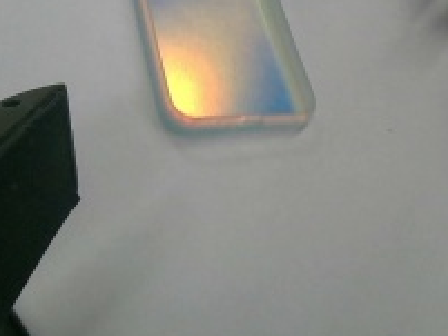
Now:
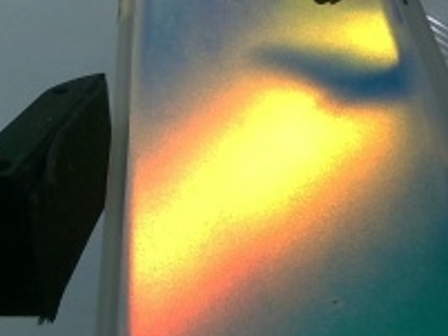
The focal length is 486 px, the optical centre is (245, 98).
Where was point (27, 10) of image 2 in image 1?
out of view
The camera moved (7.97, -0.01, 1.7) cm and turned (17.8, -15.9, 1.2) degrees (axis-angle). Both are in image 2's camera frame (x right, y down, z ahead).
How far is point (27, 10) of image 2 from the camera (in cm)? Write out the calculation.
Same point in image 1: out of view, so can't triangulate
Depth by eye ~ 28.0 cm
